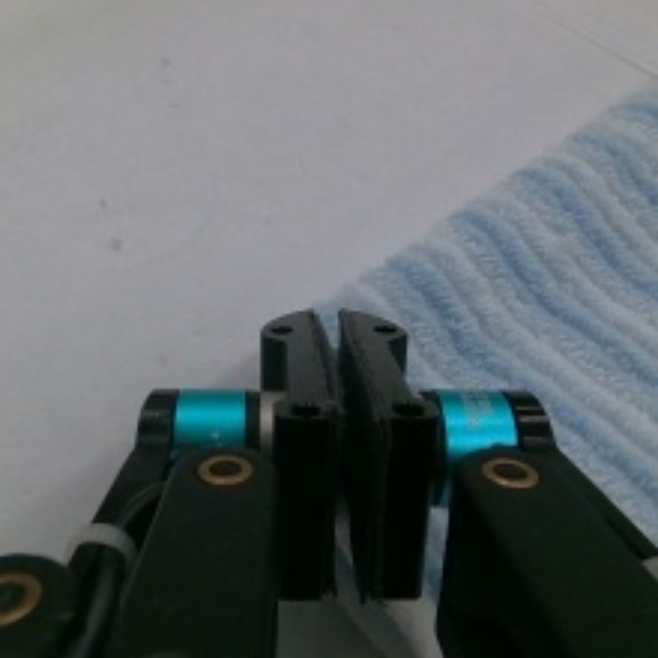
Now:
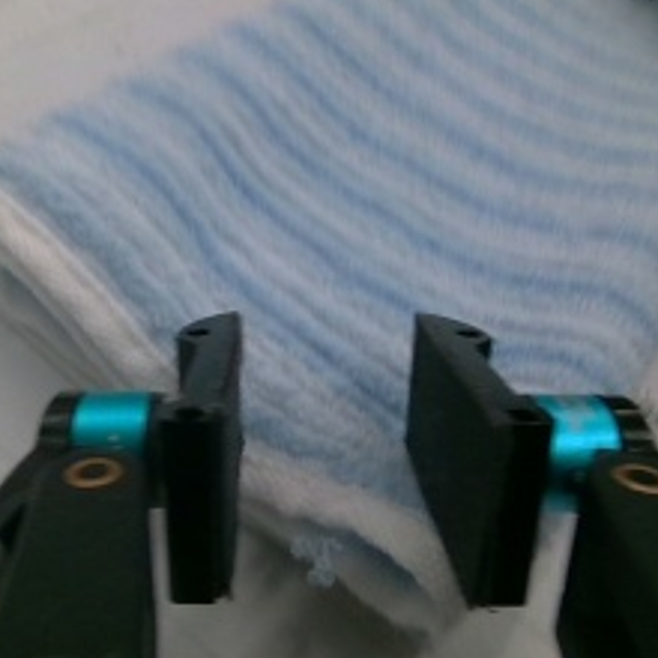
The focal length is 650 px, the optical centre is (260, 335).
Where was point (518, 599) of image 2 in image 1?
on the gripper
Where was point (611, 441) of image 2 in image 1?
on the gripper
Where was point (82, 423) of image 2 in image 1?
on the gripper
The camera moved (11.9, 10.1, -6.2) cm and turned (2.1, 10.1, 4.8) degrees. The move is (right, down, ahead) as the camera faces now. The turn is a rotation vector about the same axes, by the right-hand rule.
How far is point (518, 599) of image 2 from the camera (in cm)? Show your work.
Match in image 1: it moves with the camera, so can't triangulate
Estimated depth ≈ 7.6 cm
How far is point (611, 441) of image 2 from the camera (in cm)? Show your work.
Match in image 1: it moves with the camera, so can't triangulate
Estimated depth ≈ 7.7 cm
